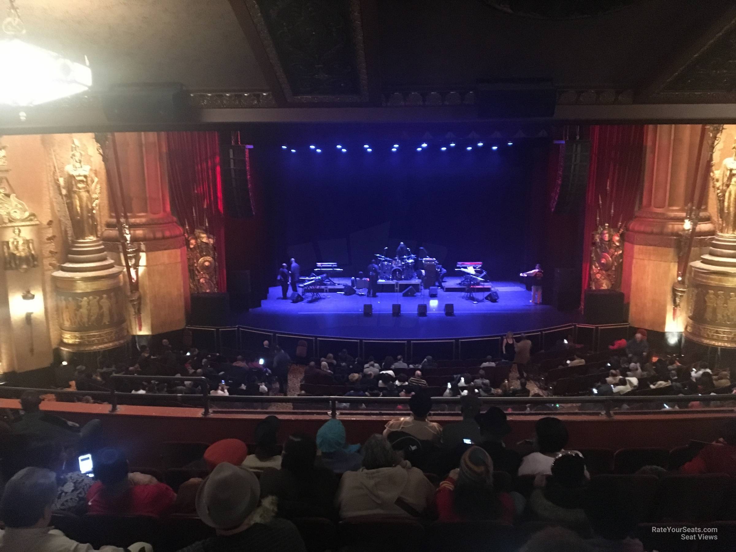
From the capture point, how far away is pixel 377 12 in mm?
4289

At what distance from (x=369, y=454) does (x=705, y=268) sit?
10.5 metres

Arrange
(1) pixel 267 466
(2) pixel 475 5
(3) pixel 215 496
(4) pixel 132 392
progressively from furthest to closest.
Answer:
(4) pixel 132 392 → (2) pixel 475 5 → (1) pixel 267 466 → (3) pixel 215 496

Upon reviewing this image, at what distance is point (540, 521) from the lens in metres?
2.68

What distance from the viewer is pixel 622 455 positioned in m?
3.95

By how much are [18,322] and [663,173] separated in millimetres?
13526

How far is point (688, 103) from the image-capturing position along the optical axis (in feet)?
16.9

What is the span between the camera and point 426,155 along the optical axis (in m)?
17.2

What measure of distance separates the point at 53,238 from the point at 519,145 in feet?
41.2

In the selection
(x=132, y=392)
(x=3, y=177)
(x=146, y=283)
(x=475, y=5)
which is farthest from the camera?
(x=146, y=283)

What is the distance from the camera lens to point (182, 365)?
9484mm

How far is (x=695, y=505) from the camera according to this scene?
3262 millimetres

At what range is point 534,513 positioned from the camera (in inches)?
108

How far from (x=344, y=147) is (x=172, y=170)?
5.96 meters

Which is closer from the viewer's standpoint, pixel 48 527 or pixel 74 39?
pixel 48 527

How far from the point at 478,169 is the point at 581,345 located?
7293mm

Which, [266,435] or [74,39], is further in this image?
[74,39]

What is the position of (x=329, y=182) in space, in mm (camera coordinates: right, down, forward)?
(-1240, -3044, 17734)

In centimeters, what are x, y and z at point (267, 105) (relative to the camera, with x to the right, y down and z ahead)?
(-98, -167, 536)

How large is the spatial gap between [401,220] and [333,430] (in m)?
14.7

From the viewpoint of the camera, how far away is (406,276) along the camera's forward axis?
1552 cm

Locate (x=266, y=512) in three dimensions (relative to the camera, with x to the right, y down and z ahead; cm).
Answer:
(-46, 108, 248)

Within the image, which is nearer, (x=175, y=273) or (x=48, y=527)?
(x=48, y=527)
